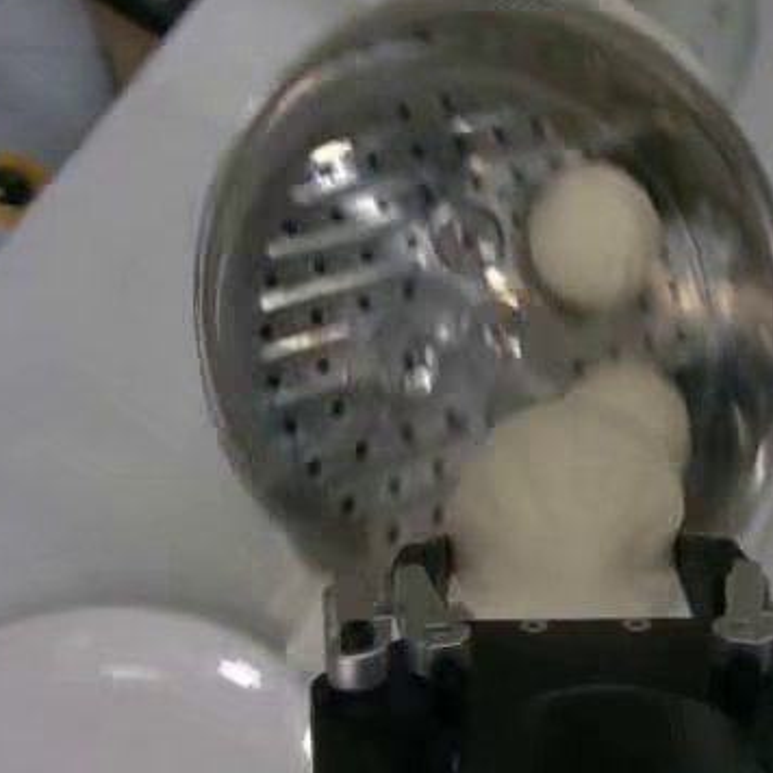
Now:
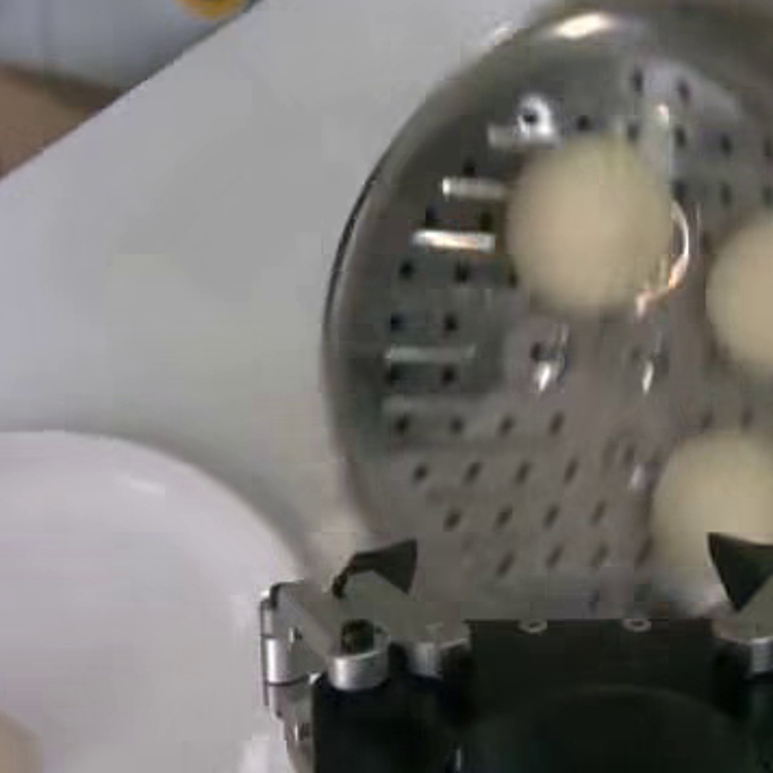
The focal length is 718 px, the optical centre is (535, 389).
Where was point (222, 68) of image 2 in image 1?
[42, 237]
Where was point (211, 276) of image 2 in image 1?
[99, 425]
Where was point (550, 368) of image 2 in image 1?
[427, 370]
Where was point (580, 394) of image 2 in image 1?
[462, 383]
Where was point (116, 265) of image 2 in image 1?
[2, 448]
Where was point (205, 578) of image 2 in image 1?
[195, 709]
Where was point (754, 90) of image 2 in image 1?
[504, 84]
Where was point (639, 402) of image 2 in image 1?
[518, 372]
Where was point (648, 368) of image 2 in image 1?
[512, 339]
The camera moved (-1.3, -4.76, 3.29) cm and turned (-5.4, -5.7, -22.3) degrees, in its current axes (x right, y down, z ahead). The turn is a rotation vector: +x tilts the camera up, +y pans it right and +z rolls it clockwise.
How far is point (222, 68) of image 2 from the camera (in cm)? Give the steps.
Match in image 1: (42, 237)
Lens distortion: small
With the camera's turn undone = (42, 237) rotated by (5.4, 5.7, 22.3) degrees = (227, 16)
Disparity in y = 16 - 68 = -52 px
Pixels from centre = 16 - 389 = -373 px
Depth = (focal length * move down - pixels from centre * move ahead) / disparity = (718 * (-4.76) - (-373) * 3.29) / (-52) = (-3417.68 - (-1227.17)) / (-52) = -2190.51 / (-52) = 42.1 cm
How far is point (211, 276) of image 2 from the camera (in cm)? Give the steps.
Match in image 1: (99, 425)
Lens distortion: small
With the camera's turn undone = (99, 425) rotated by (5.4, 5.7, 22.3) degrees = (217, 211)
Disparity in y = 211 - 276 = -65 px
Pixels from centre = 211 - 389 = -178 px
Depth = (focal length * move down - pixels from centre * move ahead) / disparity = (718 * (-4.76) - (-178) * 3.29) / (-65) = (-3417.68 - (-585.62)) / (-65) = -2832.06 / (-65) = 43.6 cm
